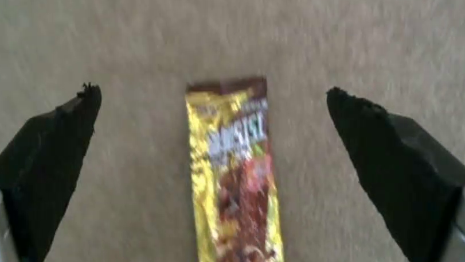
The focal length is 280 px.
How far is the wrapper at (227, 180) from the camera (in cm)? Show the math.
True size ≈ 7.2 cm
Edge pixels: (191, 184), (273, 176)
Size in the image = √((273 - 191)² + (184 - 176)²) = 82 px
Distance = focal length · true size / size in the image = 280 · 7.2 / 82 = 24.6 cm
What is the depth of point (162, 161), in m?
0.243
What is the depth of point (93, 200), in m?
0.233
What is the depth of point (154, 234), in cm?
23.0
